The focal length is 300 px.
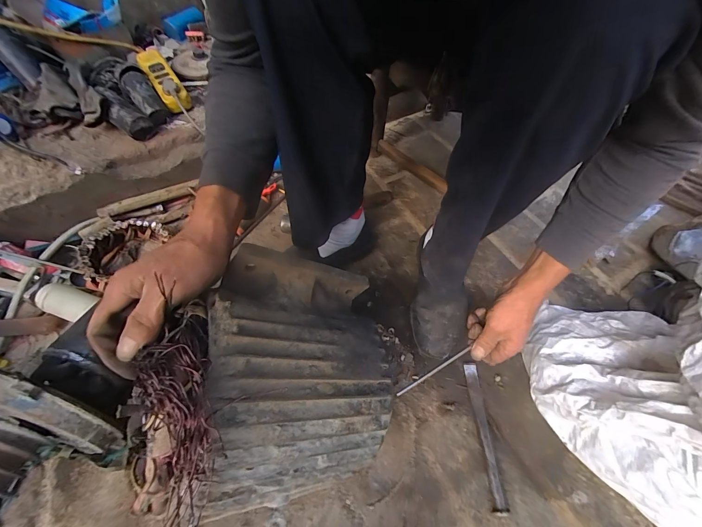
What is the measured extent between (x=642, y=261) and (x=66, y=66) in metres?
1.37

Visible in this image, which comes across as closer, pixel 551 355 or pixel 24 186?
pixel 551 355

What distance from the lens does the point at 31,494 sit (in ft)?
1.44

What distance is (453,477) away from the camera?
43.5cm

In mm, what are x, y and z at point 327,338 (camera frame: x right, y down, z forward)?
(-25, 80, 321)

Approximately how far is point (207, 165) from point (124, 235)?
0.46 m

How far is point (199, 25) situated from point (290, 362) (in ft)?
3.56

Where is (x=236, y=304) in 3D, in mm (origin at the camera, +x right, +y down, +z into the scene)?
(-106, 38, 281)

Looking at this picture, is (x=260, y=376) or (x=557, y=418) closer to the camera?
(x=260, y=376)

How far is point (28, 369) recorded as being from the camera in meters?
0.55

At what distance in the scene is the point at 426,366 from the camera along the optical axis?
521mm

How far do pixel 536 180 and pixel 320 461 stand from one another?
334 mm

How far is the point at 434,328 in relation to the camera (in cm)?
51.6

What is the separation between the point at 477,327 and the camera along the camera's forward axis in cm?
46.3

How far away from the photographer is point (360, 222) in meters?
0.58

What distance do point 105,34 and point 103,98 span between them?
24.3 centimetres

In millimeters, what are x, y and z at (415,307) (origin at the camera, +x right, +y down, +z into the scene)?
(116, 79, 542)

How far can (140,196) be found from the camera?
68.9cm

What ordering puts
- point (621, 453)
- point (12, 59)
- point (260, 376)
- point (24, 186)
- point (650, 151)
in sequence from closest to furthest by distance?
point (260, 376)
point (650, 151)
point (621, 453)
point (24, 186)
point (12, 59)

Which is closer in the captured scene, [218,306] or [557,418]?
[218,306]

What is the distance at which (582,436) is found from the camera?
41.3 centimetres

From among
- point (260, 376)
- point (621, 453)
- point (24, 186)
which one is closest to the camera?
point (260, 376)

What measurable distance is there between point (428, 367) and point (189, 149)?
0.68 m
